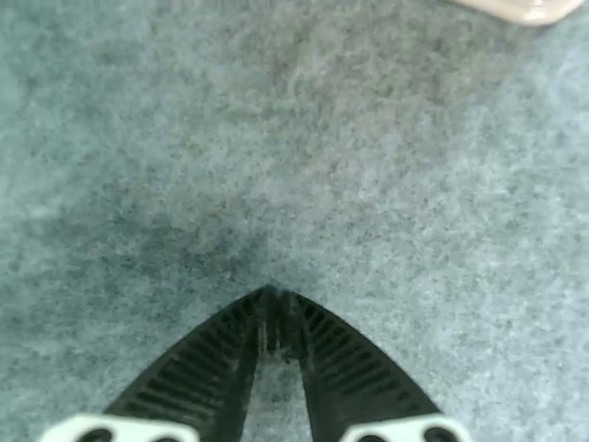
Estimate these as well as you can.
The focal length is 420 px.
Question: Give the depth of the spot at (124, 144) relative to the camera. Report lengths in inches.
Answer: It's roughly 6.0 inches from the lens.

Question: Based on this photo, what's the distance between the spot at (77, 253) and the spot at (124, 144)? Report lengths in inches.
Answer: Just about 1.7 inches.

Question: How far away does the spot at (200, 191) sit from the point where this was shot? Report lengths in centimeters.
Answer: It's roughly 15.2 centimeters from the lens.

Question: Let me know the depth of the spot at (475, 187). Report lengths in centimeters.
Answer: Around 15.0 centimeters.

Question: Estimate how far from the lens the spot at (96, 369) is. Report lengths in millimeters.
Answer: 153 millimeters, roughly.

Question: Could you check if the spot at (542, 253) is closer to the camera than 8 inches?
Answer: Yes

